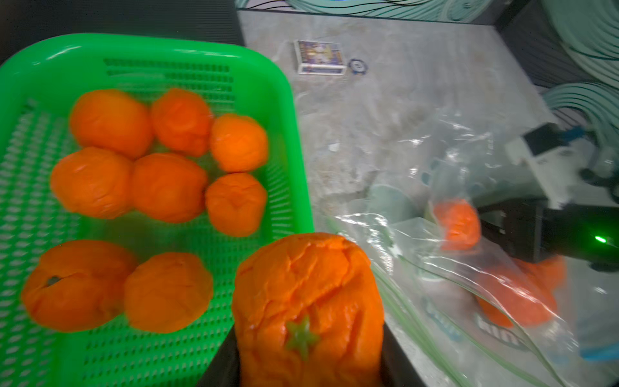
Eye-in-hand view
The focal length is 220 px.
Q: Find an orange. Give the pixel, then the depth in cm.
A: (306, 287), 7.2 cm
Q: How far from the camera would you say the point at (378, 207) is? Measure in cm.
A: 32.0 cm
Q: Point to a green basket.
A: (133, 43)
